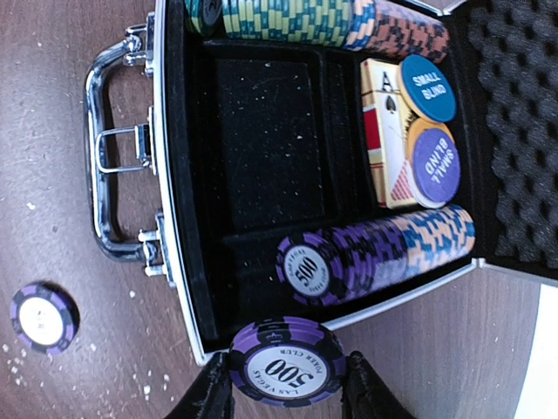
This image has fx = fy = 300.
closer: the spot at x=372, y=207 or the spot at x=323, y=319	The spot at x=323, y=319
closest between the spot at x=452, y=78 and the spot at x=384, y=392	The spot at x=384, y=392
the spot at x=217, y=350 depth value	12.3 cm
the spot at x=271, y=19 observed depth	12.5 cm
